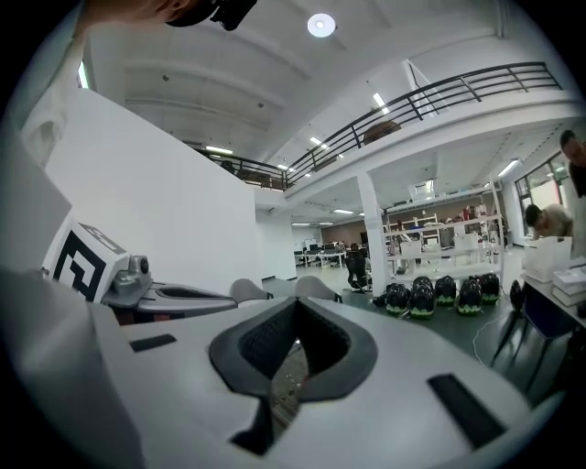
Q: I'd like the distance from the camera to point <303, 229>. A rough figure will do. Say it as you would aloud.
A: Six hundred ninety-seven centimetres.
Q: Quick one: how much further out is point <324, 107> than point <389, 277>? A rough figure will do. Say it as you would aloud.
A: Eighty-five centimetres.
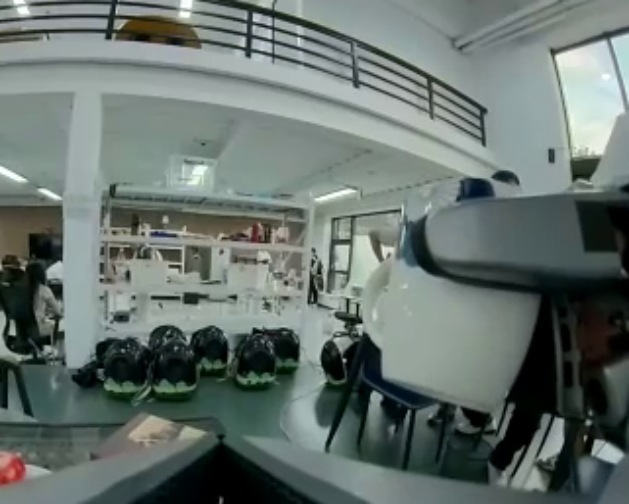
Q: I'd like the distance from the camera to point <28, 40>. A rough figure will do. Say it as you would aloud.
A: One hundred sixty-nine centimetres.
